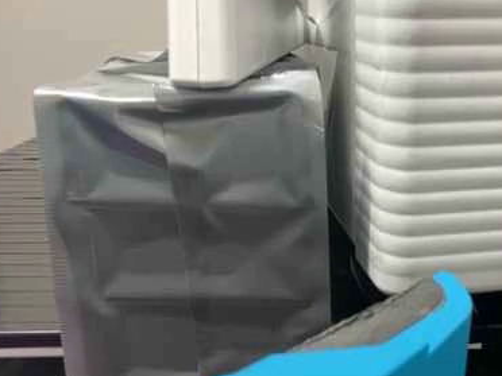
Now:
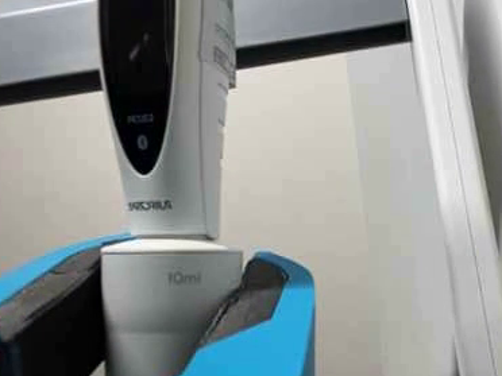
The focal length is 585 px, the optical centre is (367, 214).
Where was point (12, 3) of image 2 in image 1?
out of view
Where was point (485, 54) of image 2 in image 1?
out of view
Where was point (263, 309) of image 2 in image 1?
on the gripper
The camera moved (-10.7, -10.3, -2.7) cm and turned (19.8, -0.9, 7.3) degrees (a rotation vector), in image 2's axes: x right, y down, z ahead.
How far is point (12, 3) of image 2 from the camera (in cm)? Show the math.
Same point in image 1: out of view, so can't triangulate
Estimated depth ≈ 29.2 cm
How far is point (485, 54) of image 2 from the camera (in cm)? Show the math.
Same point in image 1: out of view, so can't triangulate
Estimated depth ≈ 29.3 cm
